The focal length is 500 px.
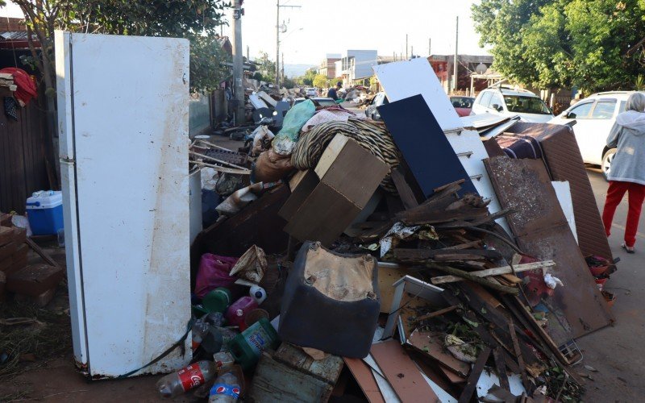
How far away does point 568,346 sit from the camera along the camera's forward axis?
13.6 feet

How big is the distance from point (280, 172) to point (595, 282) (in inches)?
131

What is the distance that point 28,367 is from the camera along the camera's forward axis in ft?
11.4

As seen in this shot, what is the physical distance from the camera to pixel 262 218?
5.09 metres

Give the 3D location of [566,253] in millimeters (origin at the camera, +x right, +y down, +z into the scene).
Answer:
(2360, 503, 4883)

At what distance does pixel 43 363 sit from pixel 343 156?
2.65 m

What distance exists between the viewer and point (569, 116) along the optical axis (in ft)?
38.5

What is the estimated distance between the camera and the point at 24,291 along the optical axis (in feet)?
14.2

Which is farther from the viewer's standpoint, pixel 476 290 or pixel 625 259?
pixel 625 259

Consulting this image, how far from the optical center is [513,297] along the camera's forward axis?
402 cm

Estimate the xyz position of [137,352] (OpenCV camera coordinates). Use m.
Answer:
(-1.24, 1.01, 3.37)

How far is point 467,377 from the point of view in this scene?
3.33m

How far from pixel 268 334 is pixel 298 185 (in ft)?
5.20

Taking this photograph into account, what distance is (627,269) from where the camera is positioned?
5.79 meters

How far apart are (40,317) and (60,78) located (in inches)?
85.3

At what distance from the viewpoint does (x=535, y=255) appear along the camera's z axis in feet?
15.8

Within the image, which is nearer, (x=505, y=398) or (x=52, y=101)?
(x=505, y=398)

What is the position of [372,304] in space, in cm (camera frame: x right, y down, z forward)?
(29, 60, 295)

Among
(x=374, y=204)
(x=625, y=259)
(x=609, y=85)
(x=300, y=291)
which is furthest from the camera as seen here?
(x=609, y=85)

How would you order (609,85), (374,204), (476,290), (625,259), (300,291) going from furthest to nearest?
1. (609,85)
2. (625,259)
3. (374,204)
4. (476,290)
5. (300,291)

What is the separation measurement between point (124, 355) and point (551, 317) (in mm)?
3415

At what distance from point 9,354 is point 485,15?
22.0 m

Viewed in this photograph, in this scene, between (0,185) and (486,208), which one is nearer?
(486,208)
